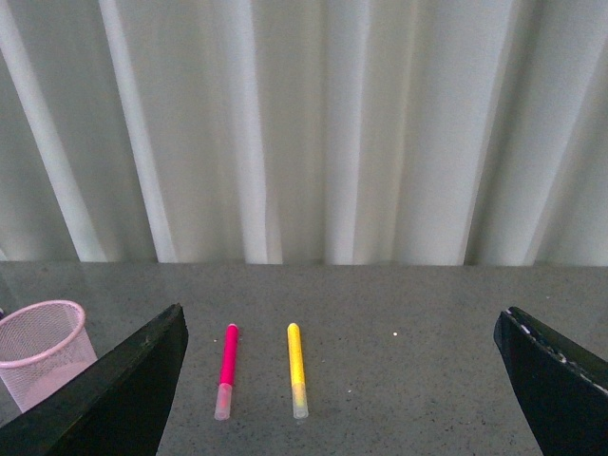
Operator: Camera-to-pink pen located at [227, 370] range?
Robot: 0.433 m
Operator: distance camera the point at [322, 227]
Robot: 0.663 m
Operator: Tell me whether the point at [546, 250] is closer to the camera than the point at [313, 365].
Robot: nope
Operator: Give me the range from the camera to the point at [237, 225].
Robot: 0.665 m
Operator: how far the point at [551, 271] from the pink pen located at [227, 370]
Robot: 0.537 m
